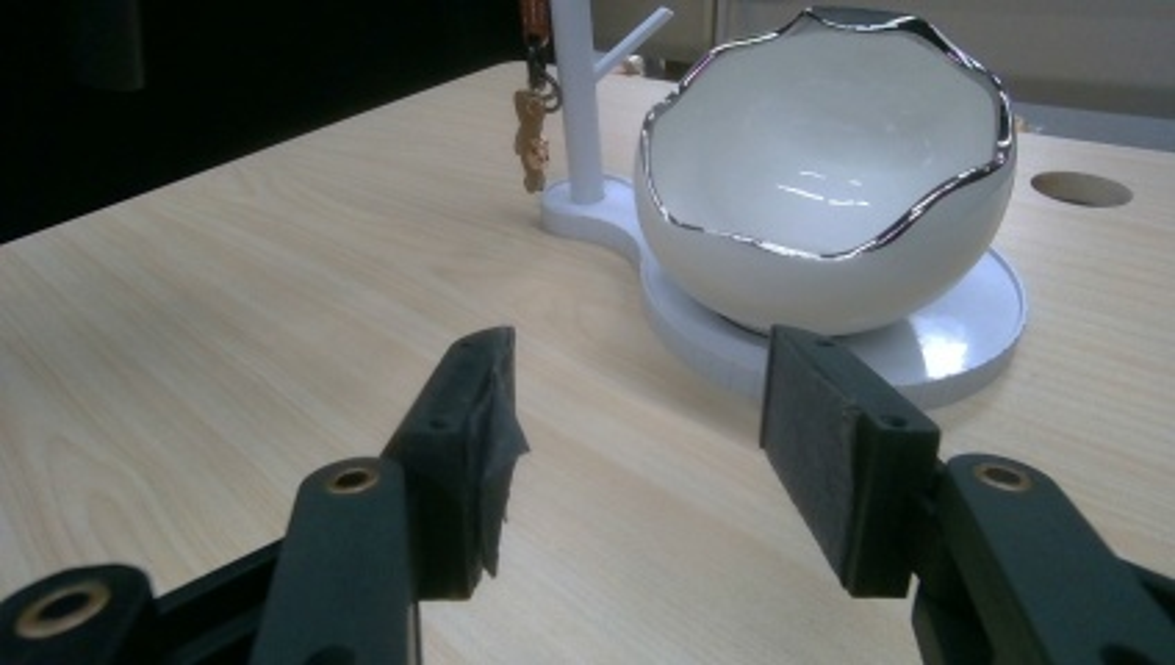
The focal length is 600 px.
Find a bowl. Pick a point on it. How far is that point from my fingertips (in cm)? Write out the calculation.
Where the fingertips would meet: pixel (634, 367), depth ≈ 11.2 cm
Bowl: pixel (821, 184), depth ≈ 27.3 cm
Forward = object depth - fingertip depth = 27.3 - 11.2 = 16.1 cm
Right of the fingertips ≈ 9.8 cm
Down from the fingertips ≈ -7.4 cm
Straight-line distance = √(forward² + right² + down²) = √(16.1² + 9.8² + (-7.4)²) = 20.2 cm
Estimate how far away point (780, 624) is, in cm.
17.1
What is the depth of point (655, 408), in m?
0.240
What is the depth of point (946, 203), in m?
0.180
